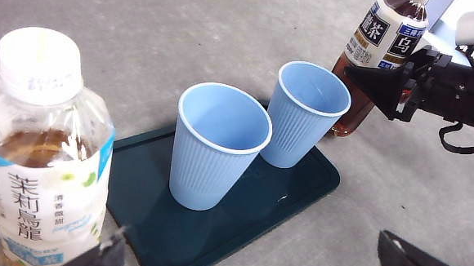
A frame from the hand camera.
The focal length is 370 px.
To be in line with the bottle at (391, 28), the fingertips should slide 145 mm right.
To be in line with the tray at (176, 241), the fingertips should slide 71 mm left.
Along the camera's viewing axis, the tray is 344 mm out.
Measured along the approach axis, the fingertips are short of the bottle at (391, 28) by 306 mm.
